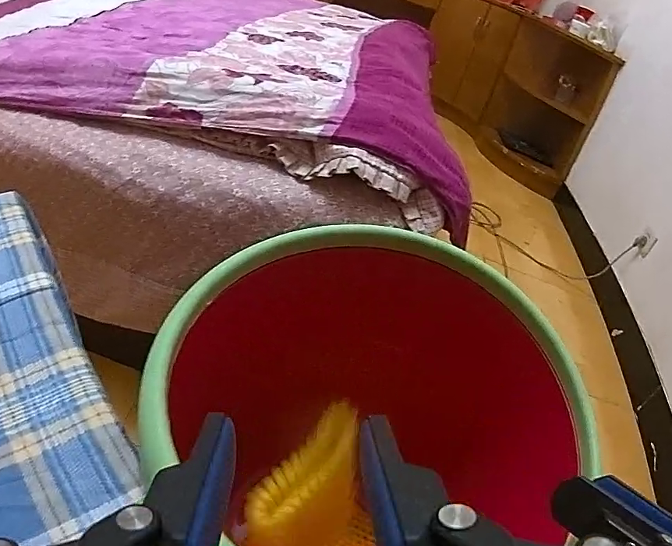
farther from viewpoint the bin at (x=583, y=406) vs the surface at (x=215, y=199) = surface at (x=215, y=199)
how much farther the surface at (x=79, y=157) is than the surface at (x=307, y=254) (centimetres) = 28.5
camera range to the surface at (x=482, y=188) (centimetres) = 202.0
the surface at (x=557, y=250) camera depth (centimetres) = 178.5
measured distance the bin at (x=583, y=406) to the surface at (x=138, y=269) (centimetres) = 57.0
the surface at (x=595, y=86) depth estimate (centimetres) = 190.3
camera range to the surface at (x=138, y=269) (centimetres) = 62.4
